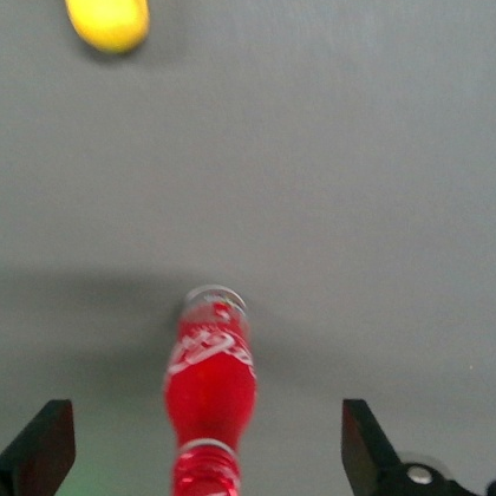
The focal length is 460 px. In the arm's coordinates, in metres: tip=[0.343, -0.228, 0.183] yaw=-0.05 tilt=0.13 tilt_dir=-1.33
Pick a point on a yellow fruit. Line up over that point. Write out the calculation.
Yellow fruit: pixel (105, 7)
Spot straight below the gripper: (209, 261)
Error right in the image ≈ -0.053 m
Error up in the image ≈ 0.163 m
Image right, in the arm's axes = (cos(yaw), sin(yaw)) = (cos(-0.05), sin(-0.05)) = (0.999, -0.050)
Image up, in the arm's axes = (-sin(yaw), cos(yaw)) = (0.050, 0.999)
Move = error right × image right + error up × image up = -0.053 × (0.999, -0.050) + 0.163 × (0.050, 0.999) = (-0.045, 0.165) m
New position = tip + move = (0.343, -0.228) + (-0.045, 0.165) = (0.298, -0.063) m
Distance to move = √((-0.045)² + 0.165²) = 0.171 m
Already lined up (within 0.02 m)? 0.171 ≥ 0.02, so no
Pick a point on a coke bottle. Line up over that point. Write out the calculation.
Coke bottle: pixel (211, 399)
Spot straight below the gripper: (209, 261)
Error right in the image ≈ 0.003 m
Error up in the image ≈ -0.023 m
Image right, in the arm's axes = (cos(yaw), sin(yaw)) = (cos(-0.05), sin(-0.05)) = (0.999, -0.050)
Image up, in the arm's axes = (-sin(yaw), cos(yaw)) = (0.050, 0.999)
Move = error right × image right + error up × image up = 0.003 × (0.999, -0.050) + (-0.023) × (0.050, 0.999) = (0.002, -0.023) m
New position = tip + move = (0.343, -0.228) + (0.002, -0.023) = (0.345, -0.251) m
Distance to move = √(0.002² + (-0.023)²) = 0.023 m
Already lined up (within 0.02 m)? 0.023 ≥ 0.02, so no
